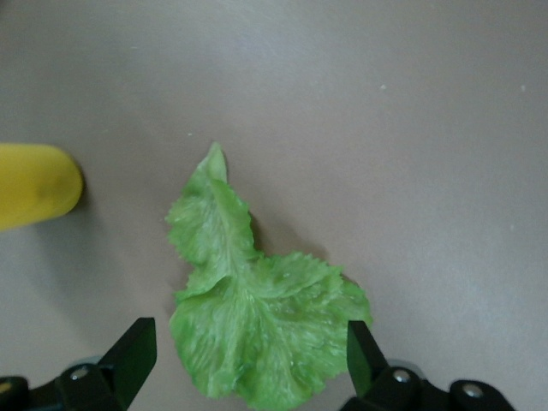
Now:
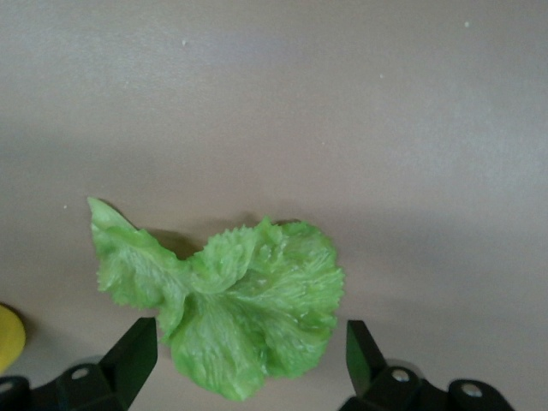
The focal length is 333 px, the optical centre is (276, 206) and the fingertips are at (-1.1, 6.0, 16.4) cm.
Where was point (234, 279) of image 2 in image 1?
[277, 295]
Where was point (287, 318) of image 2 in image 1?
[288, 355]
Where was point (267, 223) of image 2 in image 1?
[338, 271]
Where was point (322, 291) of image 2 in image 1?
[332, 357]
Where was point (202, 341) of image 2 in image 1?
[211, 322]
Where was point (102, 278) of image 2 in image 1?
[173, 211]
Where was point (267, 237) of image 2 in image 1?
[326, 281]
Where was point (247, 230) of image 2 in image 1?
[324, 267]
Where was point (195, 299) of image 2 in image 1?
[228, 283]
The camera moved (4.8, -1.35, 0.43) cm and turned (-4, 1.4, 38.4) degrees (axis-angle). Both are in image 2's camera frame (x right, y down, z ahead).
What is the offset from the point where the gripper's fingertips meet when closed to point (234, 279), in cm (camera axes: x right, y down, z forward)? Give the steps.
In image 1: (277, 295)
Lens distortion: small
Corrected for the turn = (277, 295) rotated by (4, -1.4, -38.4) degrees = (316, 255)
Parallax in x = 316 - 234 = 82 px
Pixels from centre = 316 - 276 = 40 px
Depth = (focal length * move right - pixels from centre * move ahead) / parallax = (333 * 4.8 - 40 * 0.43) / 82 = (1598.4 - 17.2) / 82 = 1581.2 / 82 = 19.3 cm
Right of the camera = (x - centre x) * depth / focal length = (234 - 276) * 19.3 / 333 = -2.4 cm
Down from the camera = (y - centre y) * depth / focal length = (279 - 206) * 19.3 / 333 = 4.2 cm
From the fingertips = (right, down, depth) - fingertips = (-2.4, 4.2, 19.3) - (-1.1, 6.0, 16.4) = (-1.3, -1.8, 2.9) cm
Between the fingers? no
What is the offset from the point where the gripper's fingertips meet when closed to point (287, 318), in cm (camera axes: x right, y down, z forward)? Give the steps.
In image 1: (288, 355)
Lens distortion: small
Corrected for the turn = (288, 355) rotated by (4, -1.4, -38.4) degrees = (360, 293)
Parallax in x = 360 - 287 = 73 px
Pixels from centre = 360 - 276 = 84 px
Depth = (focal length * move right - pixels from centre * move ahead) / parallax = (333 * 4.8 - 84 * 0.43) / 73 = (1598.4 - 36.12) / 73 = 1562.28 / 73 = 21.4 cm
Right of the camera = (x - centre x) * depth / focal length = (287 - 276) * 21.4 / 333 = 0.7 cm
Down from the camera = (y - centre y) * depth / focal length = (318 - 206) * 21.4 / 333 = 7.2 cm
From the fingertips = (right, down, depth) - fingertips = (0.7, 7.2, 21.4) - (-1.1, 6.0, 16.4) = (1.8, 1.2, 5.0) cm
Between the fingers? no
